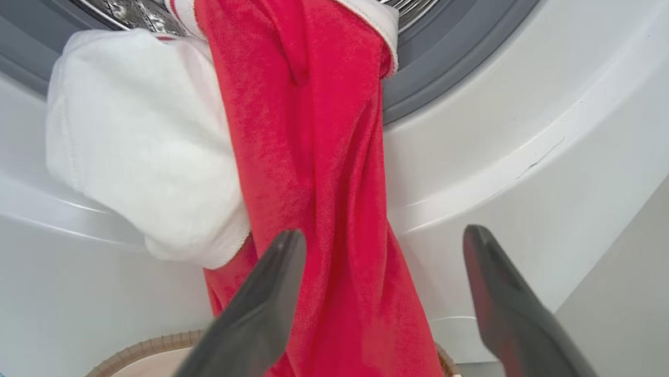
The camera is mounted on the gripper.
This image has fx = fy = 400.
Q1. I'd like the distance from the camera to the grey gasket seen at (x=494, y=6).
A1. Somewhere near 7.6 inches.

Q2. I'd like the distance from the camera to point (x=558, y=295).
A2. Somewhere near 13.3 inches.

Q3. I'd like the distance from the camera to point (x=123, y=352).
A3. Somewhere near 10.4 inches.

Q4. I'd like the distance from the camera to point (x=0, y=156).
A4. Somewhere near 9.3 inches.

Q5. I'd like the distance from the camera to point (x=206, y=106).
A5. Somewhere near 6.9 inches.

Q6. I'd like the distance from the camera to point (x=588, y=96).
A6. Somewhere near 8.6 inches.

